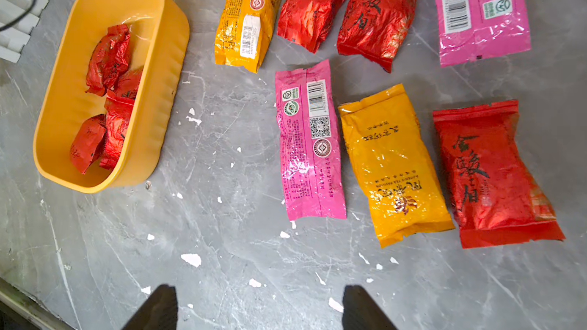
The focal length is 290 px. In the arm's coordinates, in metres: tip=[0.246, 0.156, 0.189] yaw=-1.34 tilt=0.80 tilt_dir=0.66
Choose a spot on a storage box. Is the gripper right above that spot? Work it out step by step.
Storage box: at (69, 59)
Going straight down, the gripper lands at: (336, 247)
Offset right in the picture ~ -0.324 m
Offset up in the picture ~ 0.213 m
Picture right, in the arm's axes = (cos(yaw), sin(yaw)) = (cos(-1.34), sin(-1.34)) = (0.229, -0.973)
Picture up, in the arm's axes = (-sin(yaw), cos(yaw)) = (0.973, 0.229)
Move = offset right * picture right + offset up * picture up = -0.324 * (0.229, -0.973) + 0.213 * (0.973, 0.229) = (0.133, 0.364) m
Goal = tip + move = (0.246, 0.156) + (0.133, 0.364) = (0.379, 0.520) m
Distance to move = sqrt(0.133**2 + 0.364**2) = 0.388 m
Lined up (within 0.02 m)? 0.388 >= 0.02, so no
